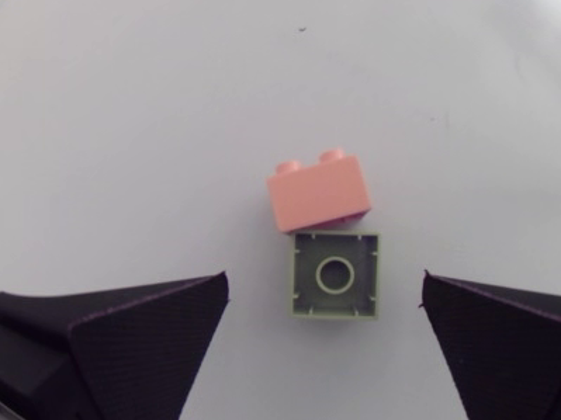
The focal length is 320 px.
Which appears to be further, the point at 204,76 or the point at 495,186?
the point at 204,76

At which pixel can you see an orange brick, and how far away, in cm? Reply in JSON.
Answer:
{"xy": [319, 197], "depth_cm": 10.3}

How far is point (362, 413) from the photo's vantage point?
0.12 m

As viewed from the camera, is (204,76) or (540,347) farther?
(204,76)

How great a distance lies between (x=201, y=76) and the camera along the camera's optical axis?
0.15 meters

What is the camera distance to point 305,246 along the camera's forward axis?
11.0cm

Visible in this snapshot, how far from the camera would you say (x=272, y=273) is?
0.438ft

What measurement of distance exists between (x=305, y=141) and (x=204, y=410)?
0.14 metres

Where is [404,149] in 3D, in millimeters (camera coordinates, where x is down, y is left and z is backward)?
(-27, -54, -131)

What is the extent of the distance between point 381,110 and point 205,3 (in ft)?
0.41

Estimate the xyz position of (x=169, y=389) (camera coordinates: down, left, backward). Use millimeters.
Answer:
(47, 31, -72)

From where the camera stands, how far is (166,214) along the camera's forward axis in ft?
0.47

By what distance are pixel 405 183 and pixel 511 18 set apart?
0.440 feet

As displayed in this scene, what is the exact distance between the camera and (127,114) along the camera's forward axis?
15.6 centimetres

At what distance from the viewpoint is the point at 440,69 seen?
13.3 centimetres

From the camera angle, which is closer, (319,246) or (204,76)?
(319,246)

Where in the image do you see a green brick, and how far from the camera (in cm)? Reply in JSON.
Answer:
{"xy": [335, 276], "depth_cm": 10.8}

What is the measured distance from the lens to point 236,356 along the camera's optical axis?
132mm

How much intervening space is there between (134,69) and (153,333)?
0.504 feet
